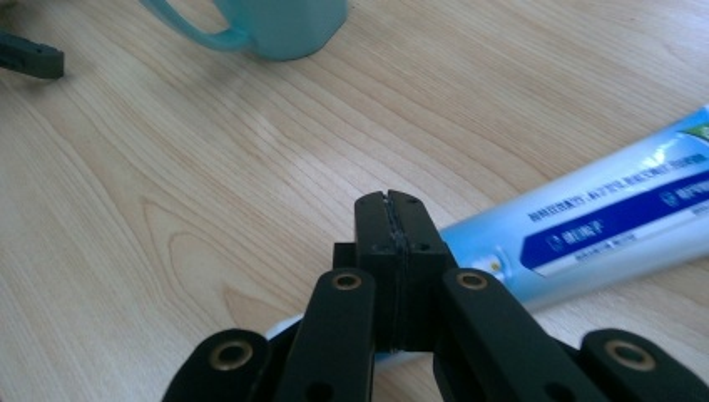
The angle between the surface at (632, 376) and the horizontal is 49 deg.
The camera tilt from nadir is 25 deg.
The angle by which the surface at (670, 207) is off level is 11 deg.
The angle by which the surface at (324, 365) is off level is 49 deg.
